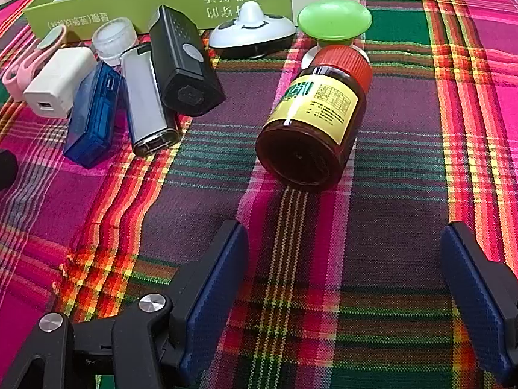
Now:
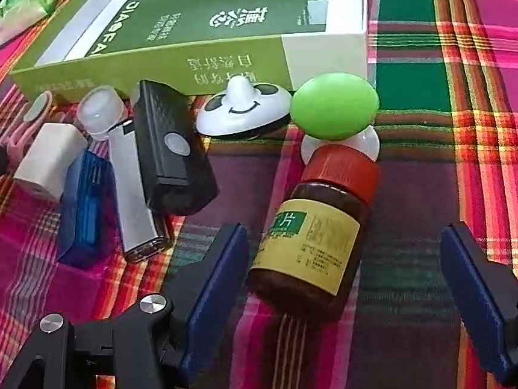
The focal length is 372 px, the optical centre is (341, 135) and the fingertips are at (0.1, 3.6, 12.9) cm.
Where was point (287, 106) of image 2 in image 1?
[291, 27]
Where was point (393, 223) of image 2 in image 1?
[382, 119]
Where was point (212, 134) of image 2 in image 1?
[224, 46]
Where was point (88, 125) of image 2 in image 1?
[102, 49]
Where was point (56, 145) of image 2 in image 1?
[70, 63]
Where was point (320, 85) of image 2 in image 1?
[323, 4]
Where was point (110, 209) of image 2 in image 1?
[120, 117]
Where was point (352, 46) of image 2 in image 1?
out of view
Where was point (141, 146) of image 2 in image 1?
[158, 56]
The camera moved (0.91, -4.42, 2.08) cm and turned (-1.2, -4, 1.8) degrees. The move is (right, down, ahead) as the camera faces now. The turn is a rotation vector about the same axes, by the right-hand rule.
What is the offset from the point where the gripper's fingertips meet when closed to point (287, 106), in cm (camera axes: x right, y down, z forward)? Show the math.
In image 1: (291, 27)
Lens distortion: small
With the camera's turn undone = (291, 27) rotated by (1.2, 4, -1.8) degrees = (314, 21)
Parallax in y = 21 - 106 = -85 px
Pixels from centre = 21 - 135 = -114 px
Depth = (focal length * move down - pixels from centre * move ahead) / parallax = (372 * (-4.42) - (-114) * 2.08) / (-85) = (-1644.24 - (-237.12)) / (-85) = -1407.12 / (-85) = 16.6 cm
Right of the camera = (x - centre x) * depth / focal length = (287 - 341) * 16.6 / 372 = -2.4 cm
Down from the camera = (y - centre y) * depth / focal length = (106 - 135) * 16.6 / 372 = -1.3 cm
From the fingertips = (right, down, depth) - fingertips = (-2.4, -1.3, 16.6) - (0.1, 3.6, 12.9) = (-2.5, -4.9, 3.7) cm
If I closed now, would that point be between the fingertips? no
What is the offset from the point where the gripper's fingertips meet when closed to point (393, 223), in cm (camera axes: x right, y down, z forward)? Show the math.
In image 1: (382, 119)
Lens distortion: small
With the camera's turn undone = (382, 119) rotated by (1.2, 4, -1.8) degrees = (408, 109)
Parallax in y = 109 - 223 = -114 px
Pixels from centre = 109 - 135 = -26 px
Depth = (focal length * move down - pixels from centre * move ahead) / parallax = (372 * (-4.42) - (-26) * 2.08) / (-114) = (-1644.24 - (-54.08)) / (-114) = -1590.16 / (-114) = 13.9 cm
Right of the camera = (x - centre x) * depth / focal length = (393 - 341) * 13.9 / 372 = 1.9 cm
Down from the camera = (y - centre y) * depth / focal length = (223 - 135) * 13.9 / 372 = 3.3 cm
From the fingertips = (right, down, depth) - fingertips = (1.9, 3.3, 13.9) - (0.1, 3.6, 12.9) = (1.8, -0.3, 1.0) cm
If I closed now, would that point be between the fingertips? maybe
